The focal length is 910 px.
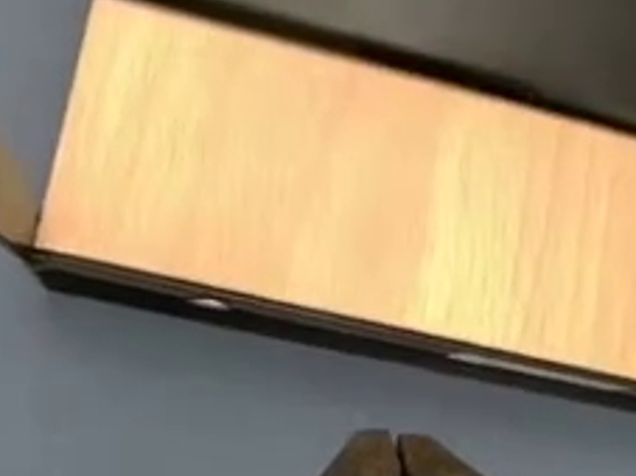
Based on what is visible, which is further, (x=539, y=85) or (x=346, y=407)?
(x=346, y=407)

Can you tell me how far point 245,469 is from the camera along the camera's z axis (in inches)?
8.86

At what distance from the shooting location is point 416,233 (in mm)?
191

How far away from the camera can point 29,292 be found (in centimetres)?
22.1

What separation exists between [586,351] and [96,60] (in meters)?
0.12

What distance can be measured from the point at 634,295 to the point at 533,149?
0.126 ft

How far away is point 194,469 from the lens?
222 mm

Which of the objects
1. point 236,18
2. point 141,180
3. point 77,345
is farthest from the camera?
point 77,345

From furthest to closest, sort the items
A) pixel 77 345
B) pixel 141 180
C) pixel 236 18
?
pixel 77 345 → pixel 141 180 → pixel 236 18

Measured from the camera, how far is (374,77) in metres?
0.20

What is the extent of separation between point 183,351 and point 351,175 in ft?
0.22

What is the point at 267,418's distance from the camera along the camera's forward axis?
229mm

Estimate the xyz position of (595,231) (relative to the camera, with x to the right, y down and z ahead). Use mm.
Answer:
(60, -1, 200)

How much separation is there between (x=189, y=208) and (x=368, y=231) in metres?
0.04

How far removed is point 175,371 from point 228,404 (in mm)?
16

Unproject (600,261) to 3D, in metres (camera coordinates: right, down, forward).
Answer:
(0.061, 0.005, 0.199)

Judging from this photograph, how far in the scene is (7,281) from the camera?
0.723 feet

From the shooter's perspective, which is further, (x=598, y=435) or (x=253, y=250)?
(x=598, y=435)

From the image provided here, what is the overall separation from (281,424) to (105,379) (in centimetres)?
4.5

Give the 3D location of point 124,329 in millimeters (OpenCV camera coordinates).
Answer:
(-48, 23, 225)

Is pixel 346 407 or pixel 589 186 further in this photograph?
pixel 346 407

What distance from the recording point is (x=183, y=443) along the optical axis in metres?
0.22

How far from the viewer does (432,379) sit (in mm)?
240
